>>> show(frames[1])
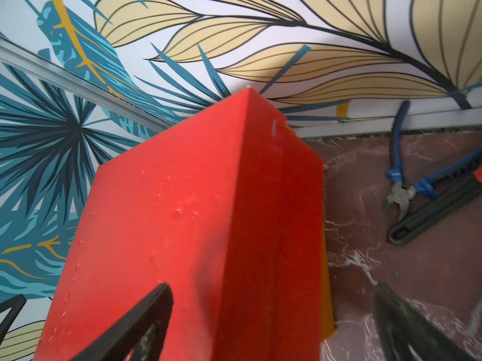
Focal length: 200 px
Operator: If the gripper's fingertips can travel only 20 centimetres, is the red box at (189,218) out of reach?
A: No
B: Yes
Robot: A
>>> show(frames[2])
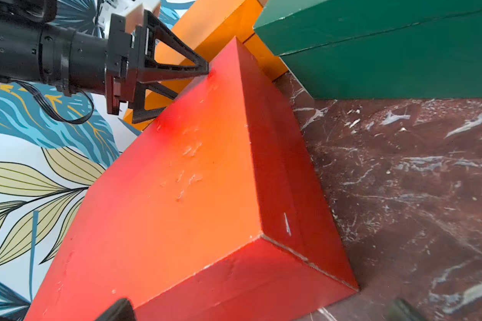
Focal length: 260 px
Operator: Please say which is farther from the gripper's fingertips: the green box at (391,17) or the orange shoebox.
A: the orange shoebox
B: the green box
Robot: B
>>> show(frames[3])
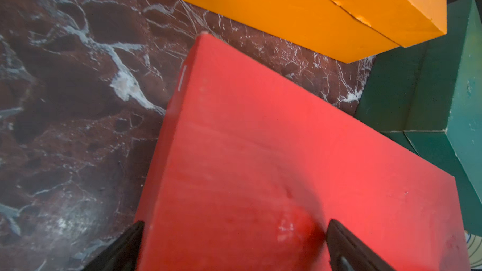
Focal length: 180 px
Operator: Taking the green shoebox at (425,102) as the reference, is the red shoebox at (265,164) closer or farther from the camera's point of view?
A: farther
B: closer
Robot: B
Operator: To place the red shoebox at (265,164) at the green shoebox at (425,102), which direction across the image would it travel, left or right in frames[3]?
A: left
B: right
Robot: B
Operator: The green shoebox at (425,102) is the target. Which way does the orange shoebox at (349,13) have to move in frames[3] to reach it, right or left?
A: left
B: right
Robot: B
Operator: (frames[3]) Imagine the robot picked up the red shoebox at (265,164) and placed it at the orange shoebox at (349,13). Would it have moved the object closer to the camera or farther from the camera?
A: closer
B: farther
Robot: B
